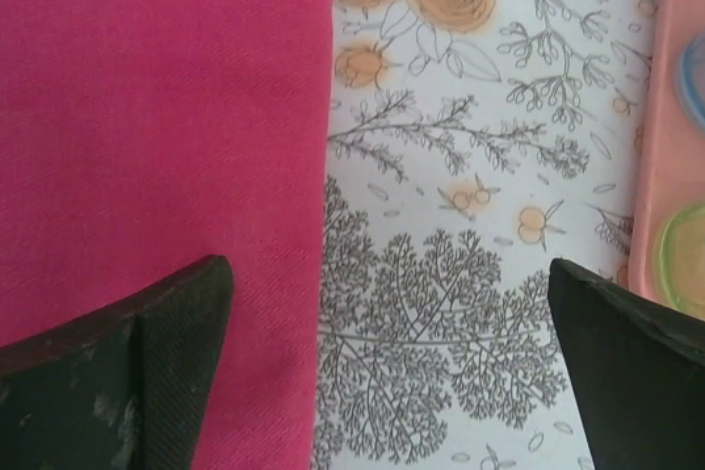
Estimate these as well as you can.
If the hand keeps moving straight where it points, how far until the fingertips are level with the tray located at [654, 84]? ~10.3cm.
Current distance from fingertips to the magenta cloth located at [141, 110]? ~9.0cm.
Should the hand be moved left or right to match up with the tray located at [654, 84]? Right.
